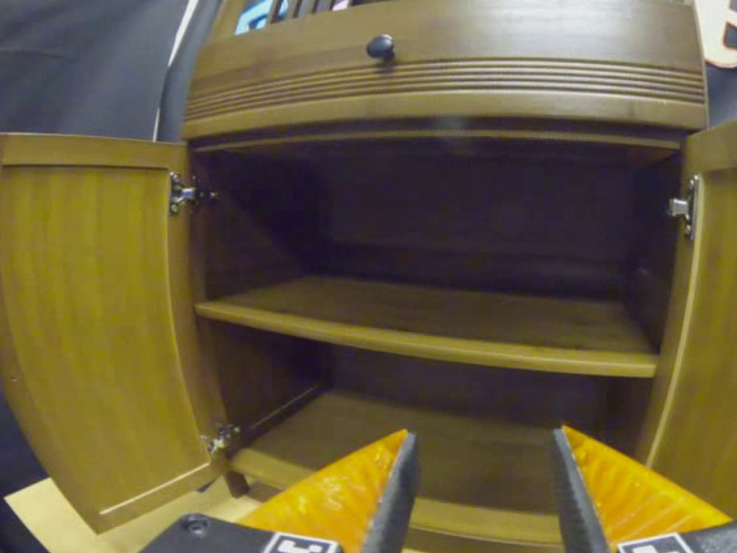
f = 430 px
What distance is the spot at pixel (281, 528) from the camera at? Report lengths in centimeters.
8.7 cm
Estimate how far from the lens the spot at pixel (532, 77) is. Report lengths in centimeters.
28.0 cm
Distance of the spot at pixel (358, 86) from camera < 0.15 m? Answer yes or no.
No
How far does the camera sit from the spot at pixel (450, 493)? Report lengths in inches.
18.7 in
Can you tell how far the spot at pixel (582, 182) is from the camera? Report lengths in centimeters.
51.1 cm
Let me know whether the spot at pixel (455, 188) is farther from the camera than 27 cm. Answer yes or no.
Yes
